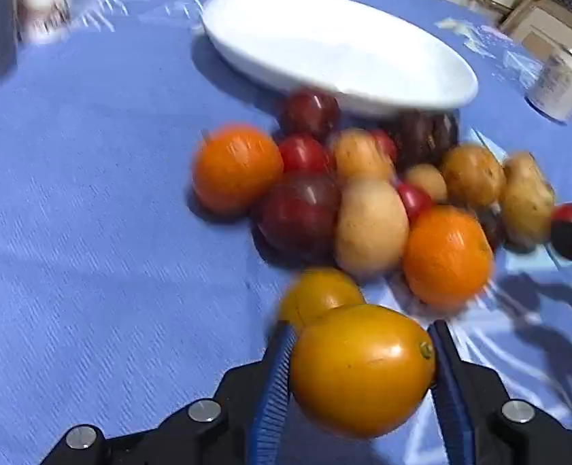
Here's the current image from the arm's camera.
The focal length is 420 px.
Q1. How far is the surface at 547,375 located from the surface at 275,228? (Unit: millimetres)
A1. about 155mm

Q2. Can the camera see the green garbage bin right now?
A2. no

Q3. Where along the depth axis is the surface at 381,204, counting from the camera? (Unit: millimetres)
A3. about 181mm

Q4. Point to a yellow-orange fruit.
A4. 362,368

